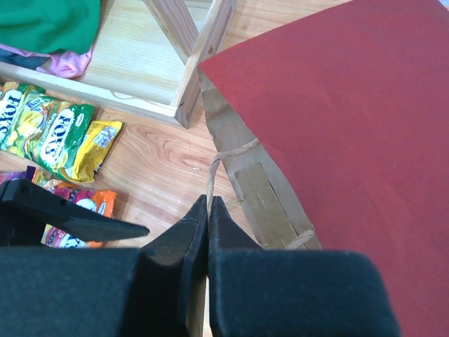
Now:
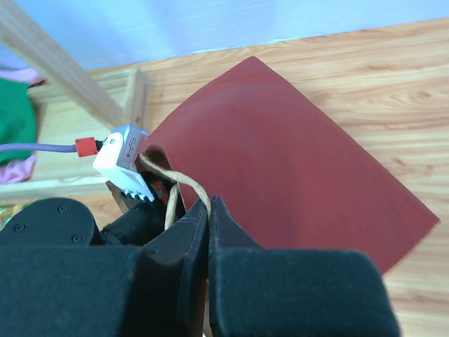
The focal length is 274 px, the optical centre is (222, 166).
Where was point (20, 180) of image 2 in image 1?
[72, 77]
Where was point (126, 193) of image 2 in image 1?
moved
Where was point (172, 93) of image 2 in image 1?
[259, 29]
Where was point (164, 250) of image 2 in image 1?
on the gripper
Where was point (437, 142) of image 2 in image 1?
out of view
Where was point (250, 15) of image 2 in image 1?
out of view
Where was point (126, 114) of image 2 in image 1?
[200, 39]
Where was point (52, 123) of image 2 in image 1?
[117, 21]
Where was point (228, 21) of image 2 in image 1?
out of view
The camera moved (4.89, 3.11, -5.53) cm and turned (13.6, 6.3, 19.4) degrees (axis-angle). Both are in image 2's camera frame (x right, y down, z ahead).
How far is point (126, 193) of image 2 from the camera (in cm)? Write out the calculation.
Match in image 1: it moved, so can't triangulate
Depth by eye ≈ 28.1 cm
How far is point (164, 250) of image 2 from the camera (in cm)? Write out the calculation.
Match in image 1: it moves with the camera, so can't triangulate
Depth by eye ≈ 7.6 cm
